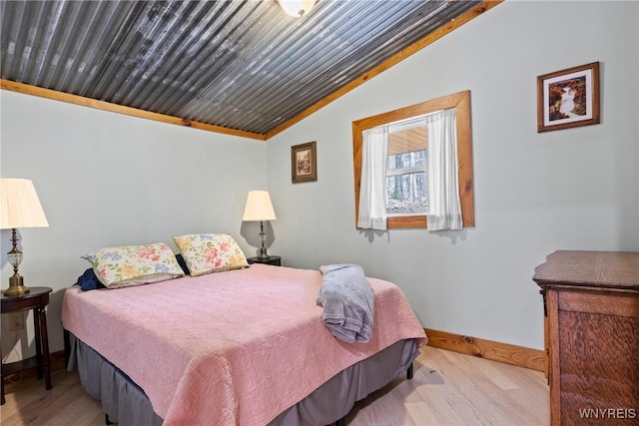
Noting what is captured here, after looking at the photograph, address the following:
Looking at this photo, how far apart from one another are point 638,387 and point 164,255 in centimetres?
287

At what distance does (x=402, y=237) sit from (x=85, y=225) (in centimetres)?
272

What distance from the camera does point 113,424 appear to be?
179cm

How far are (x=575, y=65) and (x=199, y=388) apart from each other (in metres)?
2.82

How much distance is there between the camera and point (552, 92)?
2221 mm

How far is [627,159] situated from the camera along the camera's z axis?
6.54ft

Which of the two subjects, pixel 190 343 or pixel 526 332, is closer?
pixel 190 343

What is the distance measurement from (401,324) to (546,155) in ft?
5.04

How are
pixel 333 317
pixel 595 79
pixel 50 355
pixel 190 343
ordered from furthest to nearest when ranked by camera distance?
pixel 50 355 > pixel 595 79 > pixel 333 317 > pixel 190 343

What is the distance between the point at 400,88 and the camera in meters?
2.93

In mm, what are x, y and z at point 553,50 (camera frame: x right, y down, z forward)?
(1598, -1111, 2219)

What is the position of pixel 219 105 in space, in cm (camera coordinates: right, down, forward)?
(-100, -108, 324)

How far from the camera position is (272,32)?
231 centimetres

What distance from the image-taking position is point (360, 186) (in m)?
3.17

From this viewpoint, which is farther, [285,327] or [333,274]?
[333,274]

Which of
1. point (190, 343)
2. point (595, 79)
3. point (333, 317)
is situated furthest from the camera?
point (595, 79)

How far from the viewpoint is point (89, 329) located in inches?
76.2

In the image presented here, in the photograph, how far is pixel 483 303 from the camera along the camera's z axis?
8.29 feet

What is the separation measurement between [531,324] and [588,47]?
1894mm

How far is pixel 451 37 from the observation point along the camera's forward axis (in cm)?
264

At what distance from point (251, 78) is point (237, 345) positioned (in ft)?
7.72

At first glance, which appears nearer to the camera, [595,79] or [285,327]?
[285,327]

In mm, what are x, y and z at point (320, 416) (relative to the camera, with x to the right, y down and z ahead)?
(7, 963, 1536)
